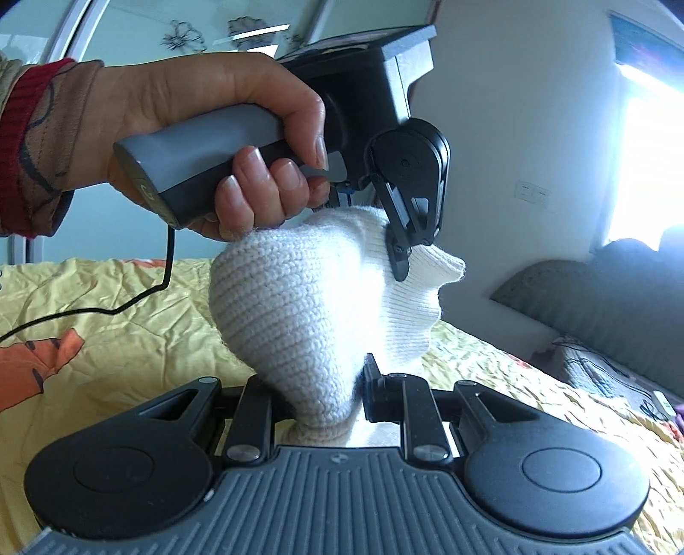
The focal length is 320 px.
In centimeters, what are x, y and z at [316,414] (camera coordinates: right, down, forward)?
(-0.6, 3.7, 8.6)

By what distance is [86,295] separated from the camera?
29.4 centimetres

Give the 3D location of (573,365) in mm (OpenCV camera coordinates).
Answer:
(788, 269, 825)

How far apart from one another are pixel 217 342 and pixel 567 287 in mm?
1392

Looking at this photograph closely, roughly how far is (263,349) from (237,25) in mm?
982

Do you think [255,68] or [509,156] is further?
[509,156]

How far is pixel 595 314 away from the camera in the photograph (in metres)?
1.056

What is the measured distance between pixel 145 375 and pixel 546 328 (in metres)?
1.457

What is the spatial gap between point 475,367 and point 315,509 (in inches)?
21.08

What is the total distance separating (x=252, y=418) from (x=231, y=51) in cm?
97.5

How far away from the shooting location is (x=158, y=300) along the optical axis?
35.9cm

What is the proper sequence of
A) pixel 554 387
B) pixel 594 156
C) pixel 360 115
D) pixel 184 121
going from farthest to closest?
1. pixel 594 156
2. pixel 554 387
3. pixel 360 115
4. pixel 184 121

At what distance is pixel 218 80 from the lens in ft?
0.330

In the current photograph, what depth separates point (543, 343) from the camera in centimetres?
119.4

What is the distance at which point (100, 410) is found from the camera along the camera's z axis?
17.9cm

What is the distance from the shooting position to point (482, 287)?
134.2 centimetres

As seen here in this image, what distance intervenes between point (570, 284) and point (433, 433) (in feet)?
4.770

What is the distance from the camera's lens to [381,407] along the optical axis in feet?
0.296

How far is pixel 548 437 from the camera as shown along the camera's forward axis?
0.177ft

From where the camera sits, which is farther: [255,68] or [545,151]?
[545,151]

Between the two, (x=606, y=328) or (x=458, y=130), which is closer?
(x=606, y=328)

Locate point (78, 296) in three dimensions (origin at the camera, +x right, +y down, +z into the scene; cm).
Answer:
(-30.9, 1.3, 28.5)

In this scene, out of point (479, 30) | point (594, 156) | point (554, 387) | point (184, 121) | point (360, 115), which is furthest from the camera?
point (479, 30)
